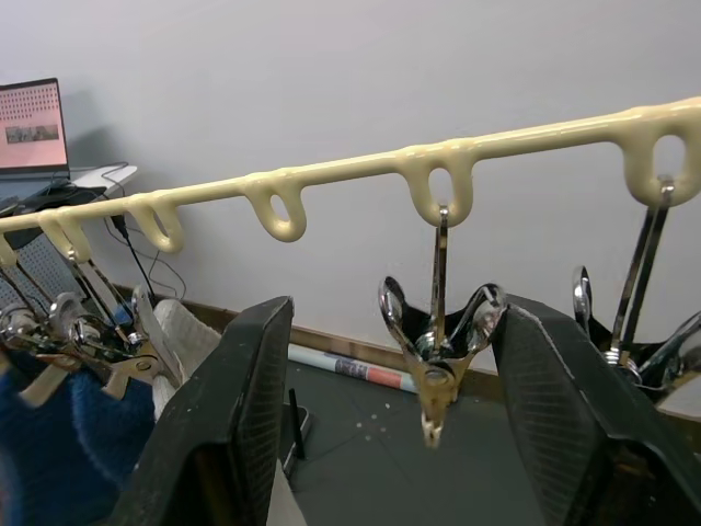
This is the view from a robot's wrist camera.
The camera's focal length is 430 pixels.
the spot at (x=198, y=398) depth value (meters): 0.067
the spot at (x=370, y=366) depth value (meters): 1.118
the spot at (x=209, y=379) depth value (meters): 0.070
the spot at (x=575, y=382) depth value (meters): 0.066
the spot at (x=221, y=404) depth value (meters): 0.065
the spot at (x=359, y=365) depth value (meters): 1.119
